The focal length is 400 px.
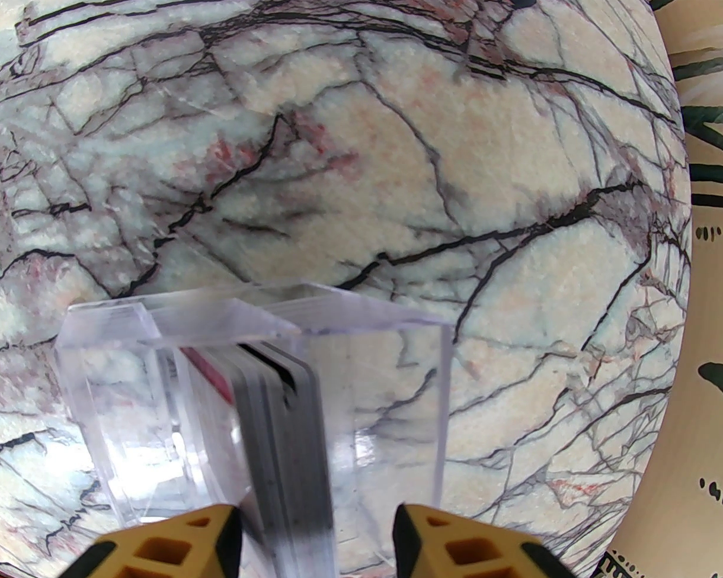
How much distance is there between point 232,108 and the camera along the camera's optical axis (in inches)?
4.92

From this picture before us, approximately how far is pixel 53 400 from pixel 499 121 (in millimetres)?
224

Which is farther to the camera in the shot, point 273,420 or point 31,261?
point 31,261

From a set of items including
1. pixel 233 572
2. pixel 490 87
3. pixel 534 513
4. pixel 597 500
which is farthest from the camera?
pixel 597 500

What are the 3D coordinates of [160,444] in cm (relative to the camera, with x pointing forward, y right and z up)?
(13.6, -8.0, -6.3)

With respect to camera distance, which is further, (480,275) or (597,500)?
(597,500)

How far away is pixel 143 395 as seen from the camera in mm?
132

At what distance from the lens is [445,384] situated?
16.8 cm

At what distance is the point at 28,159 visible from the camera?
103 mm

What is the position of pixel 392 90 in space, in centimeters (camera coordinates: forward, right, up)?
(14.0, 1.4, 7.7)

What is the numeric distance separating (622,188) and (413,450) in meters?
0.18

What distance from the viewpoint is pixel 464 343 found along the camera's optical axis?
167 millimetres

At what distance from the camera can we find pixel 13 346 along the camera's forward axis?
0.366 ft

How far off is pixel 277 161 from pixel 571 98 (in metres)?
0.16

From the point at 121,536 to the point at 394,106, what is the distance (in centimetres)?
16.0

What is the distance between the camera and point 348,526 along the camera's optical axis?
16.8cm

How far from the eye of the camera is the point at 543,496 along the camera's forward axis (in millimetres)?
208
